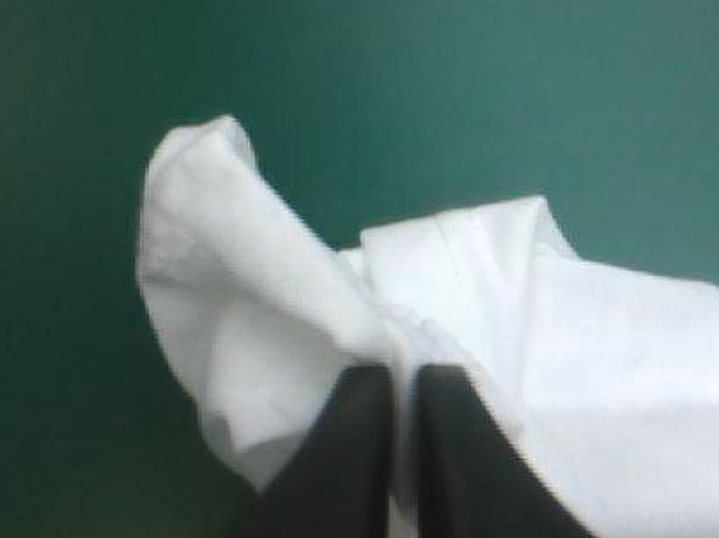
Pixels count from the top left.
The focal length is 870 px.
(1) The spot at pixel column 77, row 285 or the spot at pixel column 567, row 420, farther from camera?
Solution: spot at pixel column 77, row 285
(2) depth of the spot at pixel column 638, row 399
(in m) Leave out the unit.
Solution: 0.16
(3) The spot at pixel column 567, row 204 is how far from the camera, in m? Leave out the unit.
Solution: 0.18
